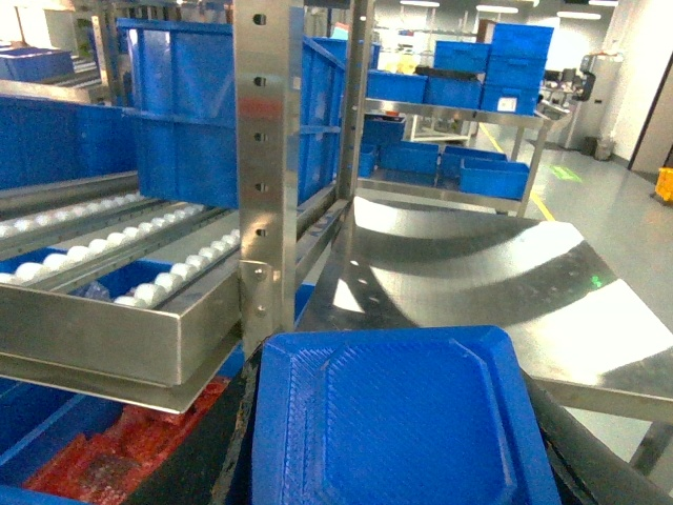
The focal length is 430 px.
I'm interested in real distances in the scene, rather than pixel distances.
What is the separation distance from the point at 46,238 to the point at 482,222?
867 millimetres

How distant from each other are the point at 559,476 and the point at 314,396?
1.51 inches

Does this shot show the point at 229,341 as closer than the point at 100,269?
Yes

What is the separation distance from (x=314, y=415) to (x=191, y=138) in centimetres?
84.7

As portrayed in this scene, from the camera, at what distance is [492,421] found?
66mm

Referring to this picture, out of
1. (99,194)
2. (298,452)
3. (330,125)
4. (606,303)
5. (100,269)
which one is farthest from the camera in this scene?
(330,125)

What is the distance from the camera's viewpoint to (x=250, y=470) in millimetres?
65

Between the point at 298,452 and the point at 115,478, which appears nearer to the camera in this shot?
the point at 298,452

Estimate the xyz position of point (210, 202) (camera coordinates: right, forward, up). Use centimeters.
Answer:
(-27.4, 85.9, 12.2)

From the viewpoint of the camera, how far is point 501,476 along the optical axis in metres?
0.061

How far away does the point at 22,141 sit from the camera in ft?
2.489

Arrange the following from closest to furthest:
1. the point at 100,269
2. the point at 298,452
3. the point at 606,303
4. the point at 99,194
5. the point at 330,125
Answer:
the point at 298,452
the point at 100,269
the point at 606,303
the point at 99,194
the point at 330,125

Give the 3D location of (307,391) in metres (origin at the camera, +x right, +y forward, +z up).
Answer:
(-0.006, 0.069, -0.021)

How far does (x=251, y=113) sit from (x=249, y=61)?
44 millimetres

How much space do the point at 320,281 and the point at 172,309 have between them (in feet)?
1.147

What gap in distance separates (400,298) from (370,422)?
608 mm

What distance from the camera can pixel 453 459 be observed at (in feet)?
0.206

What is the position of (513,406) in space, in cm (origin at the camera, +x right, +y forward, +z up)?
(2.6, 6.7, -2.3)

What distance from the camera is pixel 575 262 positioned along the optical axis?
84.2 cm

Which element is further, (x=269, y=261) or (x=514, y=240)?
(x=514, y=240)

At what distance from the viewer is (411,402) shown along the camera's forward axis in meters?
0.068

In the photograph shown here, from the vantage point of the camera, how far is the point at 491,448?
0.063 m

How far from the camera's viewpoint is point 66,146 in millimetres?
855
